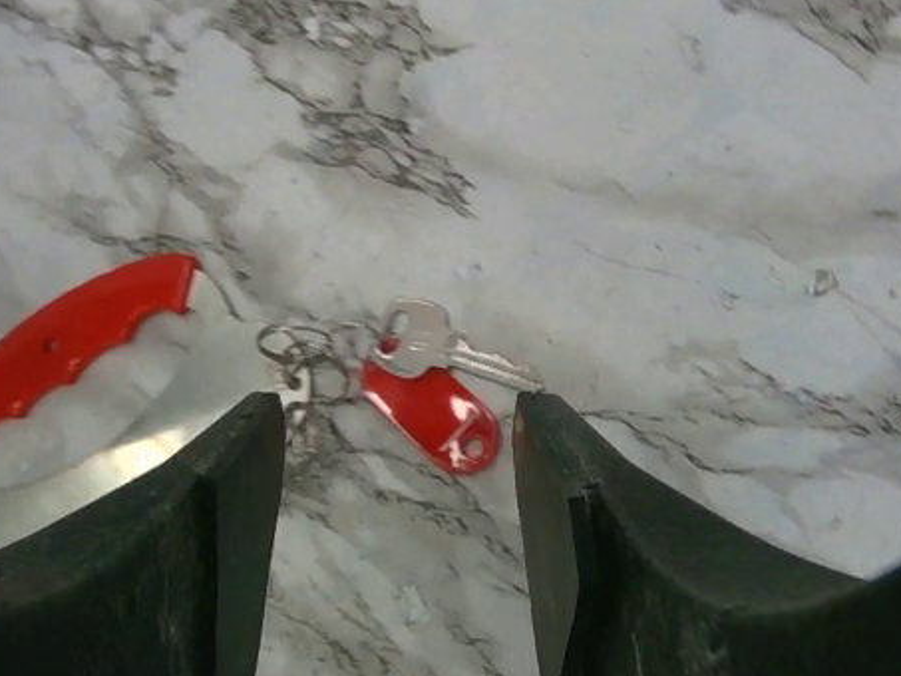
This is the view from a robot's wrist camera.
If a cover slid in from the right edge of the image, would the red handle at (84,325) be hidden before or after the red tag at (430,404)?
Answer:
after
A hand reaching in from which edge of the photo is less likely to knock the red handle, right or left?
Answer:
right
